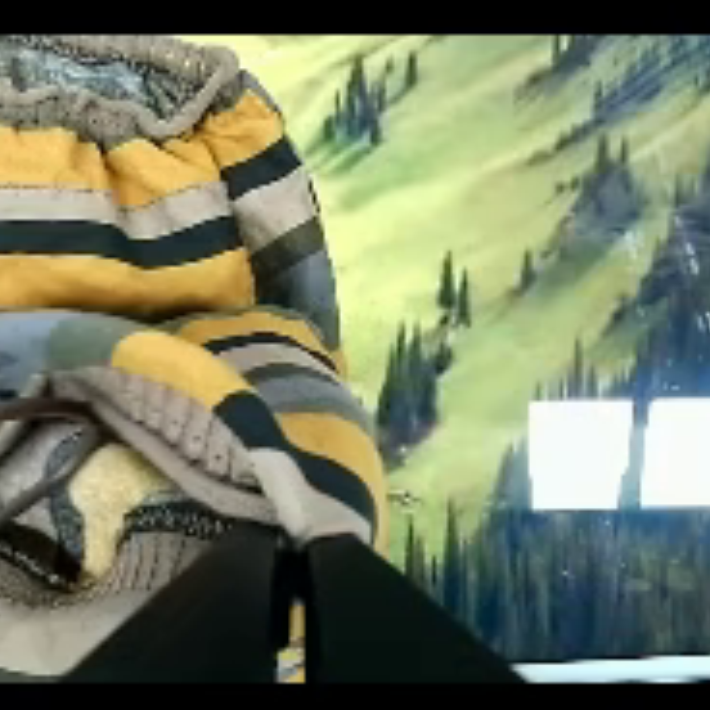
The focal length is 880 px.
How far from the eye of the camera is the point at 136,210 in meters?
0.36

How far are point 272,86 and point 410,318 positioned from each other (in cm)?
12.3

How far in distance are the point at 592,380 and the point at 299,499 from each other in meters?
0.32

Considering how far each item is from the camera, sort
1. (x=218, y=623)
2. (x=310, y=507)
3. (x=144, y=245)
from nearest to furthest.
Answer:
(x=218, y=623)
(x=310, y=507)
(x=144, y=245)

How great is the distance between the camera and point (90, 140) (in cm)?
36.0

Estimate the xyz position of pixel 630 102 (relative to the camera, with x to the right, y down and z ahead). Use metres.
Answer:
(0.131, -0.121, 0.449)

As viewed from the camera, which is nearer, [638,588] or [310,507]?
[310,507]

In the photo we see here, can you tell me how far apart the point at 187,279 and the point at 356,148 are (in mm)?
109

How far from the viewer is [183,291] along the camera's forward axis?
14.26 inches

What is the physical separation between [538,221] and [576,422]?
0.322 ft

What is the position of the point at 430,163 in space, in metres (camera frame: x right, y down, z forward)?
(0.035, -0.089, 0.425)

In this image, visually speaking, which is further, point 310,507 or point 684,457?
point 684,457

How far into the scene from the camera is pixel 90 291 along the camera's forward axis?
1.142 ft

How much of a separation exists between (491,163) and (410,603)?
0.34 m

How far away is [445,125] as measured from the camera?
0.43 m

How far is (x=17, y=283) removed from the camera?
0.34 metres

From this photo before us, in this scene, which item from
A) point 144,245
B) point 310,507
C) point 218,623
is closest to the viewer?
point 218,623

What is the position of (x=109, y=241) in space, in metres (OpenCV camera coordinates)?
(-0.098, -0.046, 0.350)

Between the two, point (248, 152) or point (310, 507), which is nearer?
point (310, 507)

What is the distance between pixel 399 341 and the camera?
420 mm

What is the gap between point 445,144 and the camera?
1.402 feet

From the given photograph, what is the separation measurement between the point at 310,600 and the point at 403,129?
1.065ft

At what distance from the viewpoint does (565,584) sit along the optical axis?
438 mm
